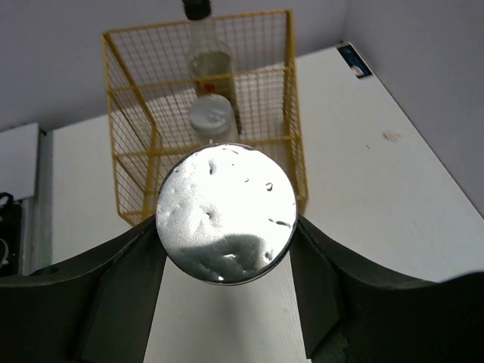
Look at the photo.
(1) Tell me how far it is between the cap at x=228, y=207 and the basket at x=147, y=110. Reply in plain English.
Solution: The actual distance between the cap at x=228, y=207 and the basket at x=147, y=110 is close to 49.5 centimetres.
(2) Set the gripper width for the cap at x=228, y=207: how wide is it? Reply in plain English.
Solution: The cap at x=228, y=207 is approximately 5.6 centimetres in width.
(3) distance camera the basket
Reply in plain English.
Solution: The z-distance from the camera to the basket is 55.6 centimetres.
